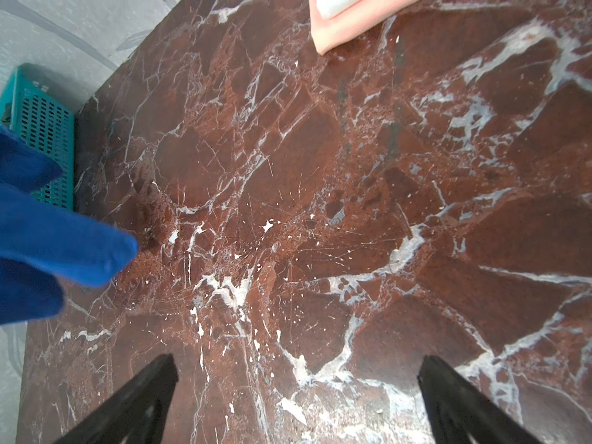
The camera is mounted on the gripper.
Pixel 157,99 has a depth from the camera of 407 millimetres.
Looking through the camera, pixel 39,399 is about 484 millimetres away.
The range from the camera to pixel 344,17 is 217 millimetres.
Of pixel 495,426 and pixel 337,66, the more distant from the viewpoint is pixel 337,66.
